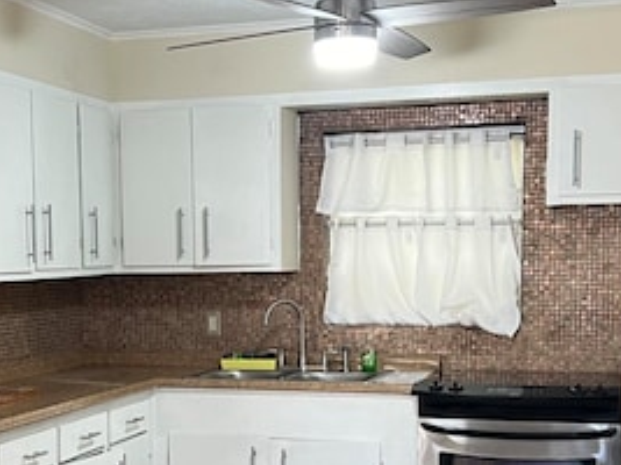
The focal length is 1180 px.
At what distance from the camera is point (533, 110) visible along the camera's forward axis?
4990 mm

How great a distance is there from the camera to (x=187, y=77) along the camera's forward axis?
5.09 meters

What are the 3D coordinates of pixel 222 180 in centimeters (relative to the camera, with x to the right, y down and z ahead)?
(-37, -22, 500)

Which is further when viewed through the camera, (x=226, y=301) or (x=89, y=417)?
(x=226, y=301)

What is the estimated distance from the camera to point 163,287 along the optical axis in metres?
5.40

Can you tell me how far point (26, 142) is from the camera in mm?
4317

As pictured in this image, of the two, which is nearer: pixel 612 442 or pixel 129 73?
pixel 612 442

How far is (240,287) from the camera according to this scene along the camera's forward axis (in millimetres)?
5305

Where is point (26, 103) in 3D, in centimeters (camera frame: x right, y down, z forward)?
(-104, -47, 434)

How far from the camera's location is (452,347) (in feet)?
16.8

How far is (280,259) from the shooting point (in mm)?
4972

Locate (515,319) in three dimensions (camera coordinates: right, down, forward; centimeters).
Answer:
(85, 37, 500)

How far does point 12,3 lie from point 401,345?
2.14m

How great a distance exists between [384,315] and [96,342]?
4.49ft

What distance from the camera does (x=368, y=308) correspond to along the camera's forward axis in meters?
5.19

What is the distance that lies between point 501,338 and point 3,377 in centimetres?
208

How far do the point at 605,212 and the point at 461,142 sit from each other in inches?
26.0

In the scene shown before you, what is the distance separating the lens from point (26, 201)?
4293mm

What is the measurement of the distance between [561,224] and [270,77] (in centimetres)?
134

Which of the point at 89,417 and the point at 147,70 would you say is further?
the point at 147,70

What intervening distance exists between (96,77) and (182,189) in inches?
23.2
